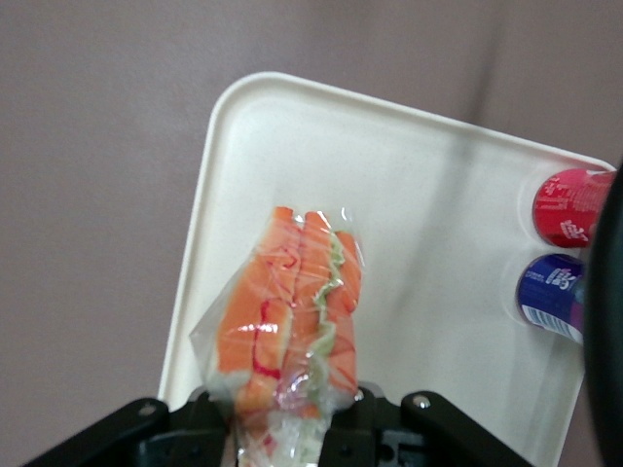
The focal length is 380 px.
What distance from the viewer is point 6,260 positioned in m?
0.208

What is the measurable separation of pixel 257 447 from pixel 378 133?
0.175 meters

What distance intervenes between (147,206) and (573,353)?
0.293m

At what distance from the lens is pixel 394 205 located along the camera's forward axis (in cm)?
22.9

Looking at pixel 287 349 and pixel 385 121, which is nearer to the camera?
pixel 287 349

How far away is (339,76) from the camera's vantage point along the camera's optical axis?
0.218 m

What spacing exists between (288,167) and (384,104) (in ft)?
0.217

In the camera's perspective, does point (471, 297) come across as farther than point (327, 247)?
Yes

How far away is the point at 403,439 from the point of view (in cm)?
9.8

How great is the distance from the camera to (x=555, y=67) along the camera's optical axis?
0.234 metres

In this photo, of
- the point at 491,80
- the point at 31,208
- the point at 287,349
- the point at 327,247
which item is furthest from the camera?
the point at 491,80

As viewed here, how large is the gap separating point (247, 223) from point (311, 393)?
0.129 m

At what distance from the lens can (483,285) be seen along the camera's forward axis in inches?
9.55

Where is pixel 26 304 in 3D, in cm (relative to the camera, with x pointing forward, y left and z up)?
(21.2, 16.5, -4.0)

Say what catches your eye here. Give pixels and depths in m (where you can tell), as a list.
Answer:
- clear-wrapped sandwich [292, 311]
- cream-beige tray [428, 243]: 0.235 m

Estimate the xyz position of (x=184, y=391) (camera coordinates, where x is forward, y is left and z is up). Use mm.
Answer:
(227, 80, -96)

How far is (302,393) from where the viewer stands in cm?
10.6

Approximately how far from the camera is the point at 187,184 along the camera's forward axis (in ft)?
0.706
